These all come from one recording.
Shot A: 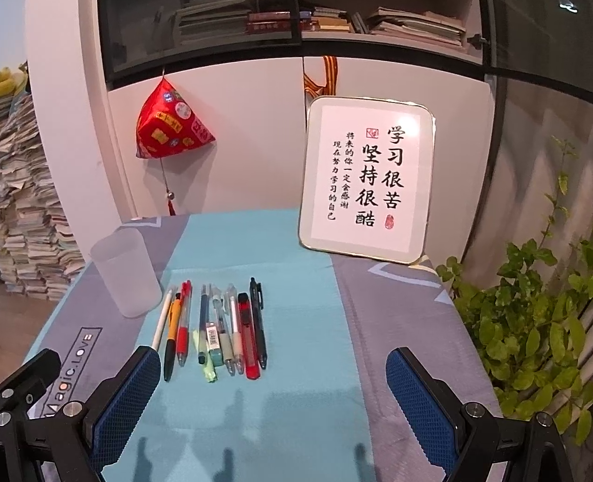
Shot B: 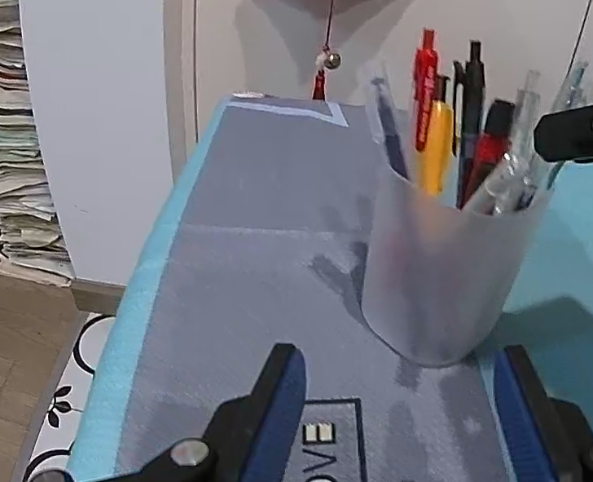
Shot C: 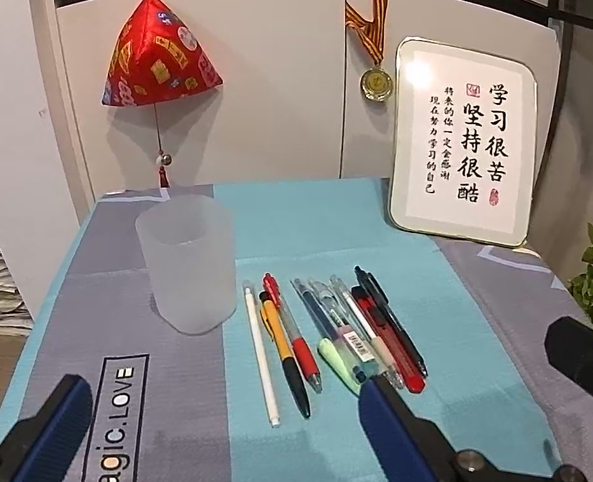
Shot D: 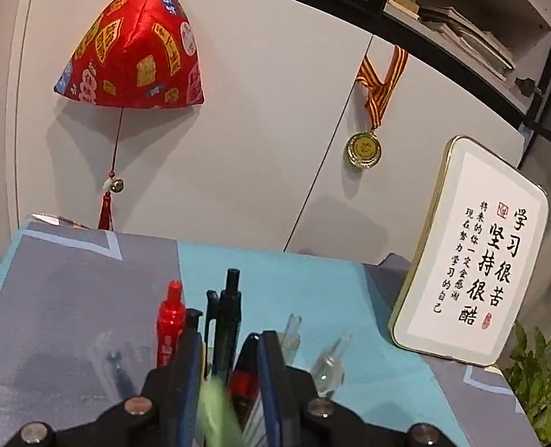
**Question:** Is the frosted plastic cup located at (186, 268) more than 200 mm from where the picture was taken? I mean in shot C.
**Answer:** yes

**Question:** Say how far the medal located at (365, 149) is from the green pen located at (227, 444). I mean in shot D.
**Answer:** That's roughly 567 mm.

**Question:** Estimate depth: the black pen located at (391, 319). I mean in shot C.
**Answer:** About 337 mm.

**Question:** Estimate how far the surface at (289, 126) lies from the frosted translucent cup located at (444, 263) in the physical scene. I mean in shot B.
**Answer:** About 256 mm, straight-line.

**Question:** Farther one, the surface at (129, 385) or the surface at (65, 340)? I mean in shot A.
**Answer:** The surface at (65, 340) is deeper.

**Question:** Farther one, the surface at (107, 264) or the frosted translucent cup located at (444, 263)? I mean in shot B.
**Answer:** It would be the surface at (107, 264).

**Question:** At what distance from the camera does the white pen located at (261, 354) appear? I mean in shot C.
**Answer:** It's 301 mm away.

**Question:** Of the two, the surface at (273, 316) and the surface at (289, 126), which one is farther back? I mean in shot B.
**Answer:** The surface at (289, 126) is the farther one.

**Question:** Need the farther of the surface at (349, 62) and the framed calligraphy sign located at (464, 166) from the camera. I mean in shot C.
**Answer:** The surface at (349, 62), it's more distant.

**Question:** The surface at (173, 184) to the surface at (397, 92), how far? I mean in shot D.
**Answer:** Somewhere around 427 mm.

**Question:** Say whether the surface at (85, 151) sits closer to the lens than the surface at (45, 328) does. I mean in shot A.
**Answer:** no

